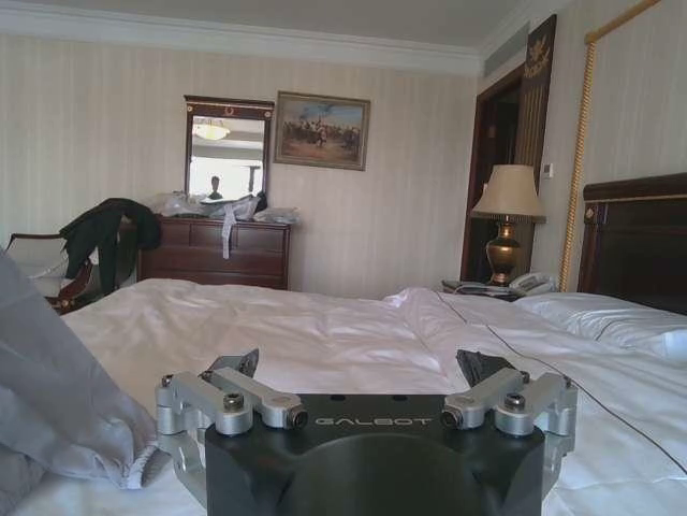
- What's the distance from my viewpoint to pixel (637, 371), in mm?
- Estimated at 821 mm.
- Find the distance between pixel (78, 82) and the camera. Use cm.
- 353.7 cm, roughly.
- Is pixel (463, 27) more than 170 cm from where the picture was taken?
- Yes.
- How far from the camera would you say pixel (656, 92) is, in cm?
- Looks like 177.3 cm.
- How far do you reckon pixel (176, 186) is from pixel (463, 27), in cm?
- I'd say 273.2 cm.
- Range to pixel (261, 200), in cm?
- About 354.7 cm from the camera.
